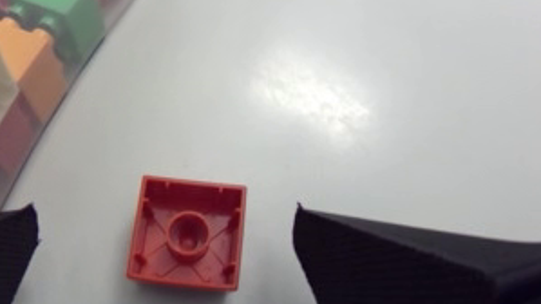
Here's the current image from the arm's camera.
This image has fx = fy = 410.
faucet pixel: not visible
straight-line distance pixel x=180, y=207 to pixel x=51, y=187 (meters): 0.050
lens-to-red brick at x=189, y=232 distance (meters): 0.121
